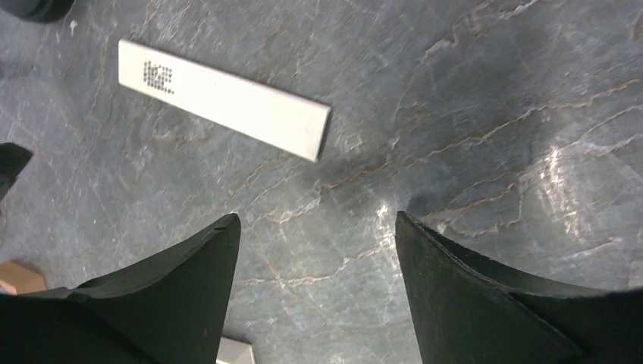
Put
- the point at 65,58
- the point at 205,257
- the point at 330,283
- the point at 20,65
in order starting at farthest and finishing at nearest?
1. the point at 20,65
2. the point at 65,58
3. the point at 330,283
4. the point at 205,257

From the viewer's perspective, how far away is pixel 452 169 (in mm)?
142

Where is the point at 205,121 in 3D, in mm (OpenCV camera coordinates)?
(-69, -37, 198)

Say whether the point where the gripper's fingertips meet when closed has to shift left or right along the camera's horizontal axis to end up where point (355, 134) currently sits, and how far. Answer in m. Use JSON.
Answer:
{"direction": "right", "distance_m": 0.018}

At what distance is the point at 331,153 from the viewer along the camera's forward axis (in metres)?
0.17

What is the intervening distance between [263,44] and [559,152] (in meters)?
0.14

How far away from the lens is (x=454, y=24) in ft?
0.42

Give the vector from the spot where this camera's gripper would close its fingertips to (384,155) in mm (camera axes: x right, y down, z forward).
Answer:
(32, -30, 5)

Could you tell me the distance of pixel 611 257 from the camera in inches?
4.90

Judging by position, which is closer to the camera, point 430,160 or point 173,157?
point 430,160

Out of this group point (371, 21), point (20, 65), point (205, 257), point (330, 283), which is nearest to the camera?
point (205, 257)

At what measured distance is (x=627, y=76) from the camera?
0.361 feet

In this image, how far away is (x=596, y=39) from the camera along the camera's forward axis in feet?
0.36

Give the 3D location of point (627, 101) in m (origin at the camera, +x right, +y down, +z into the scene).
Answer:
(0.106, -0.028, 0.112)

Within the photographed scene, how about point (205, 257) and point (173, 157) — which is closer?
point (205, 257)

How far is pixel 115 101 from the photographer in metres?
0.23

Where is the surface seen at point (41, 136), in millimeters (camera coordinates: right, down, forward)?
(-247, -40, 287)

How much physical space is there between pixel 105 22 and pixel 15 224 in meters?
0.28

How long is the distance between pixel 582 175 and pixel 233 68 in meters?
0.17

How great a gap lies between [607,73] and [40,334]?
0.543ft

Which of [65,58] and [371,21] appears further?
[65,58]

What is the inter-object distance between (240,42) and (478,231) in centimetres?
15.0

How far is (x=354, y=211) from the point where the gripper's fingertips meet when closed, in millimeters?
27

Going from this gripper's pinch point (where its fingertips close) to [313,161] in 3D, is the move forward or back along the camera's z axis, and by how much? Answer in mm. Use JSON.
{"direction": "forward", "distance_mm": 19}

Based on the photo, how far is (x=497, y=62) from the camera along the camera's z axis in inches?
4.93

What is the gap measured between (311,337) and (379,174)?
0.12m

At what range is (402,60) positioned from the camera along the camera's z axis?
14.0cm
